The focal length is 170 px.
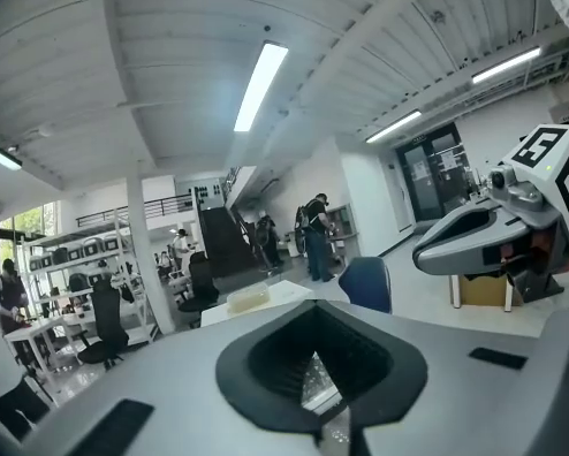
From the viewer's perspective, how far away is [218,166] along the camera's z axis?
3.204 meters

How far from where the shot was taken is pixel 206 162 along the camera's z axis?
10.186 feet

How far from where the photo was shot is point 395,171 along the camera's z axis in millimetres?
4070

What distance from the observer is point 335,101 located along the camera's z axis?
2251 mm

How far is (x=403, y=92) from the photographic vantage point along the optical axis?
201.2 centimetres

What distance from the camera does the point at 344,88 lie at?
6.345 ft

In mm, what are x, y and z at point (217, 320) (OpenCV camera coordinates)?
(-259, 347, 614)

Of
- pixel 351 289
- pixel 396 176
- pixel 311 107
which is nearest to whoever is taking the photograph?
pixel 351 289

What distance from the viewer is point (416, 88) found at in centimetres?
185.2

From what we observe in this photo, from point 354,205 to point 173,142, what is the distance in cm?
339.3

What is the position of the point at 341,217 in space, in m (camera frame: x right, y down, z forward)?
(1.173, -0.220, 3.457)

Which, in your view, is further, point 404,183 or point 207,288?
point 404,183

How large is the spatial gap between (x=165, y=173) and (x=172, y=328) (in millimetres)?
2627

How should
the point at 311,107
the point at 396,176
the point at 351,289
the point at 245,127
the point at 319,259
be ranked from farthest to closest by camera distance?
the point at 396,176 → the point at 319,259 → the point at 311,107 → the point at 245,127 → the point at 351,289

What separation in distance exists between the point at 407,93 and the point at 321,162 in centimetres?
222.5

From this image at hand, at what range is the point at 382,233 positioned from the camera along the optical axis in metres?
3.498

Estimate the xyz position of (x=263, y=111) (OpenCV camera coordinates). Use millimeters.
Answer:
(-358, -1697, 2255)

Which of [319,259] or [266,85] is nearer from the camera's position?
[266,85]

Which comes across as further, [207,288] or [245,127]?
[207,288]

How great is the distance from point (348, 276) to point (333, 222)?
2.546m

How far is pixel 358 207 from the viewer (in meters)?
3.257

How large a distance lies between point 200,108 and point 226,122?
47.9cm

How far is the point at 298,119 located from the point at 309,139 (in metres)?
0.851
